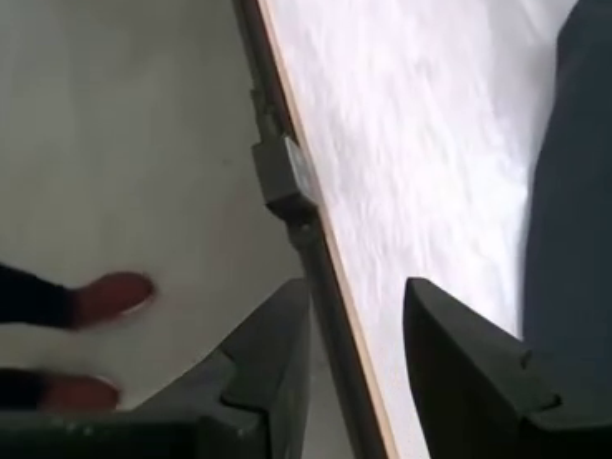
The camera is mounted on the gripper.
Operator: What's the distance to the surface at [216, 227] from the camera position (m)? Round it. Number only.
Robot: 1.3
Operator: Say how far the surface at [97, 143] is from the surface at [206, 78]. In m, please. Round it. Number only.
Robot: 0.4
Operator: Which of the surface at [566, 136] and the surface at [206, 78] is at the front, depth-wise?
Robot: surface at [566, 136]
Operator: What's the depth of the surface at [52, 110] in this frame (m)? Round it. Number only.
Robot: 1.5
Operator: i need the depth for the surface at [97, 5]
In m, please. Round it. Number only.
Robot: 1.6
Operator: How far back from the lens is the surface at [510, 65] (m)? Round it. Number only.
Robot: 0.4
